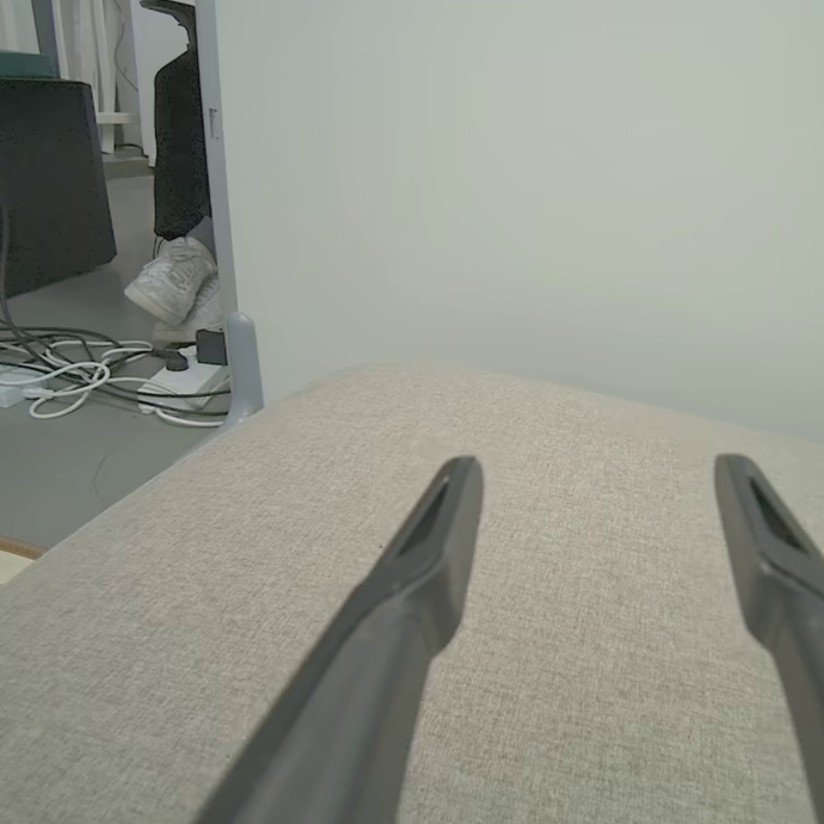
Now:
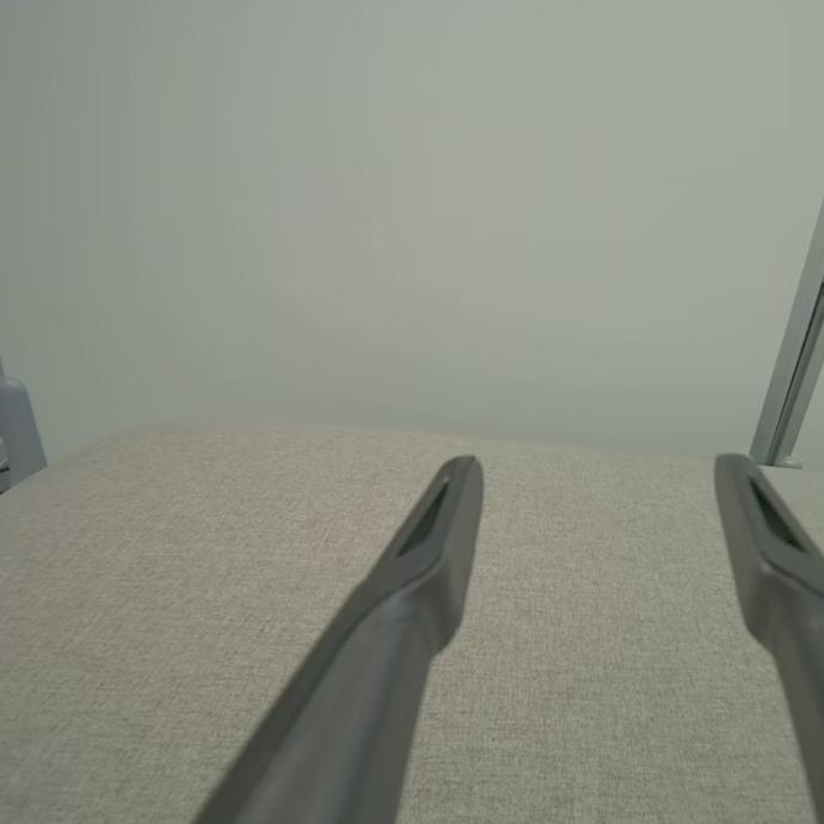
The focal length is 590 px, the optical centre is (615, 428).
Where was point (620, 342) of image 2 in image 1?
[788, 329]
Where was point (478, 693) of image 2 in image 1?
[702, 619]
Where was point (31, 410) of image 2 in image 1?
[255, 342]
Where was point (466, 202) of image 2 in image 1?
[657, 182]
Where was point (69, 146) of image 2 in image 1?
[317, 114]
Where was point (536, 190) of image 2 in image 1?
[726, 174]
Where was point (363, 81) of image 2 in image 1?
[578, 64]
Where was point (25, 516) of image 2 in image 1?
[304, 423]
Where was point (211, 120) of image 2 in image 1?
[440, 96]
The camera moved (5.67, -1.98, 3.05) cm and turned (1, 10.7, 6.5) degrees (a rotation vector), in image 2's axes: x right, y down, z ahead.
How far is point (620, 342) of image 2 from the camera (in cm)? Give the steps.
In image 1: (788, 329)
Lens distortion: small
Corrected for the turn = (788, 329) rotated by (-1, -10.7, -6.5) degrees = (662, 331)
Parallax in x = 662 - 620 = 42 px
Pixels from centre = 662 - 615 = 47 px
Depth = (focal length · move right - pixels from centre · move ahead) / parallax = (590 · 5.67 - 47 · 3.05) / 42 = (3345.3 - 143.35) / 42 = 3201.95 / 42 = 76.2 cm
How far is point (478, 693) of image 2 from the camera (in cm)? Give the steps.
In image 1: (702, 619)
Lens distortion: small
Corrected for the turn = (702, 619) rotated by (-1, -10.7, -6.5) degrees = (613, 623)
Parallax in x = 613 - 478 = 135 px
Pixels from centre = 613 - 615 = -2 px
Depth = (focal length · move right - pixels from centre · move ahead) / parallax = (590 · 5.67 - (-2) · 3.05) / 135 = (3345.3 - (-6.1)) / 135 = 3351.4 / 135 = 24.8 cm
